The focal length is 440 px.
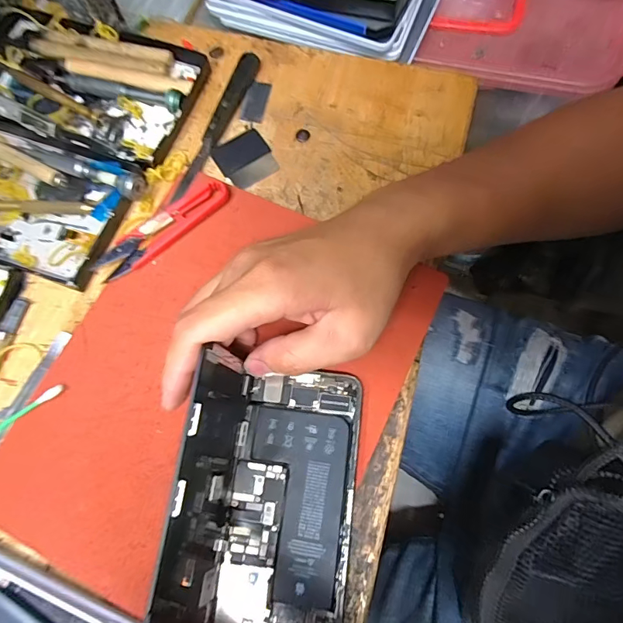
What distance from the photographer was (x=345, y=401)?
26.1 centimetres

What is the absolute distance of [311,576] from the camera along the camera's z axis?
232mm

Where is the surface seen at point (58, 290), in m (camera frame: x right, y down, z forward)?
(-0.172, -0.015, 0.301)

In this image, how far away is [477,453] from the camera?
1.342 feet

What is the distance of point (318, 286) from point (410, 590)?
0.341 m

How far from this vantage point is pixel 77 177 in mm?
312

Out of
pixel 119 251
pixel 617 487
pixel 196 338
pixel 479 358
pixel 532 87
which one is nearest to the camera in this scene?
pixel 196 338

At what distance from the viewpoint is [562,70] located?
373 millimetres

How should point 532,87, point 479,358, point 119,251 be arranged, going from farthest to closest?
1. point 479,358
2. point 532,87
3. point 119,251

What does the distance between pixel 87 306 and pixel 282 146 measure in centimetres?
17.8

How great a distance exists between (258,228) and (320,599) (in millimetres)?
223

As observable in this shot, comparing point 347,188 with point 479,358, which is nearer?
point 347,188

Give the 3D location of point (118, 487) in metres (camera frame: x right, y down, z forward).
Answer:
(-0.111, 0.101, 0.255)

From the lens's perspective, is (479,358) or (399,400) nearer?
(399,400)

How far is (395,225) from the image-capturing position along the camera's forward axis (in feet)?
0.771

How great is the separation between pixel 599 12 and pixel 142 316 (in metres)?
0.459

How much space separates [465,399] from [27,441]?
14.24 inches

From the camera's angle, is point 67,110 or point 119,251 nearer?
point 119,251

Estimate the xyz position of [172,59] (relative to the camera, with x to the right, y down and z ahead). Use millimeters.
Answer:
(-108, -196, 343)

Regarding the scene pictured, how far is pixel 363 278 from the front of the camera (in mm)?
220

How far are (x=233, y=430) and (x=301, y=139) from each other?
0.213m

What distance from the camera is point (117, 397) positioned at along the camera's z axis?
10.69 inches

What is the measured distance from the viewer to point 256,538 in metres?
0.239
